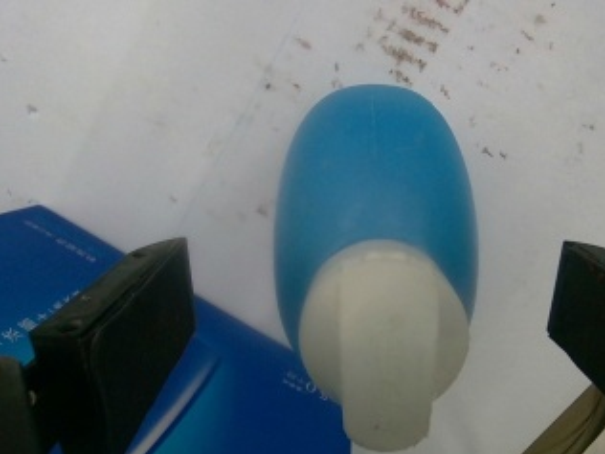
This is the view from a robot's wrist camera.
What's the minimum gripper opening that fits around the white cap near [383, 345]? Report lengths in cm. 3.2 cm
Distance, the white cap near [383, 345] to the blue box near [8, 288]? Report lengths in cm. 20.8 cm
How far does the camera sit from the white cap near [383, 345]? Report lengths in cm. 7.2 cm
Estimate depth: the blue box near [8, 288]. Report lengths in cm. 19.9 cm
